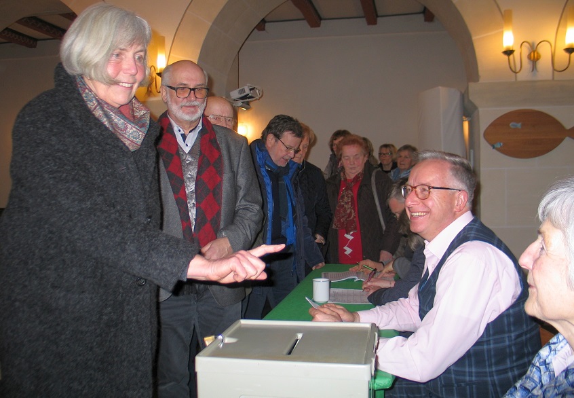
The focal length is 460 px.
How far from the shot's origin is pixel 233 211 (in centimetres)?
218

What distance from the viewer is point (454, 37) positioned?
174 inches

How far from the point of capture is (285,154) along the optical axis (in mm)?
3168

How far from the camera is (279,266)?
3189 mm

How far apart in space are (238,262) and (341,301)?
1218mm

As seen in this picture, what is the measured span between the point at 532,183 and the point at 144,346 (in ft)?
12.1

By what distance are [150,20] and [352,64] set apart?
16.7 ft

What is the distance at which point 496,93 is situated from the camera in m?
3.88

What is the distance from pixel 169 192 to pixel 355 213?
216 cm

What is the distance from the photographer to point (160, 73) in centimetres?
406

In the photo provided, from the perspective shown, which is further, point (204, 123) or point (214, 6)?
point (214, 6)

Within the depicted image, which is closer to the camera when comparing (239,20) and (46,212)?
(46,212)

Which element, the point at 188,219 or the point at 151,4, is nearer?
the point at 188,219

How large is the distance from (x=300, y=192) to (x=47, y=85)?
7.91 meters

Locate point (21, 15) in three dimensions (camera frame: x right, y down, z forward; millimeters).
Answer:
(-3114, -2151, 5359)

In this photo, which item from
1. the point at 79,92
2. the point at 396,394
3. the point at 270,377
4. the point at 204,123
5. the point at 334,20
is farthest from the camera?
the point at 334,20

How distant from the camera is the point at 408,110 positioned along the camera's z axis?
835cm

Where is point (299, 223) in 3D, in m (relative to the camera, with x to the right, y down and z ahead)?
(0.09, 0.18, 3.40)

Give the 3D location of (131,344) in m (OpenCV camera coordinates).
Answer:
(-0.42, 0.39, 1.23)

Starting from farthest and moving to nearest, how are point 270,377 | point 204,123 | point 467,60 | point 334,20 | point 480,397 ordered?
point 334,20 > point 467,60 > point 204,123 > point 480,397 > point 270,377

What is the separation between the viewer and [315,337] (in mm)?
1116

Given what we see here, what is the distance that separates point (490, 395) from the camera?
1.49m

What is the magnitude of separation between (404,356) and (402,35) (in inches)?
311
